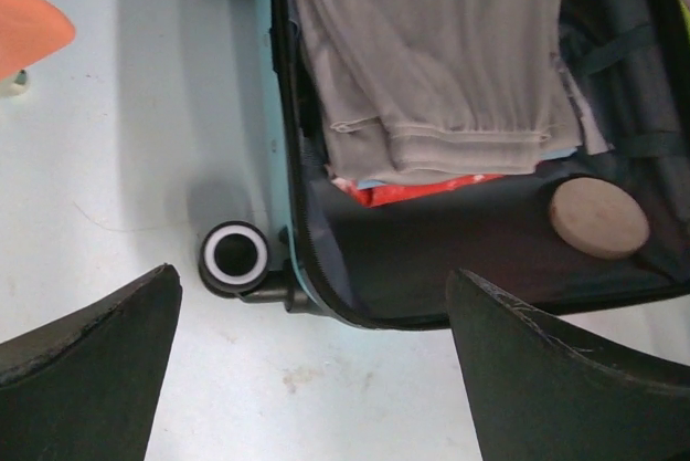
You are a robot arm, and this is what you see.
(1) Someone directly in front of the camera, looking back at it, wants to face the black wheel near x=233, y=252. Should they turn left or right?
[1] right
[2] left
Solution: 1
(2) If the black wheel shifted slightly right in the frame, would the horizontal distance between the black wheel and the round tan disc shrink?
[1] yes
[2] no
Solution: 1
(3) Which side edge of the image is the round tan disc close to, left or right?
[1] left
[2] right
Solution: 2
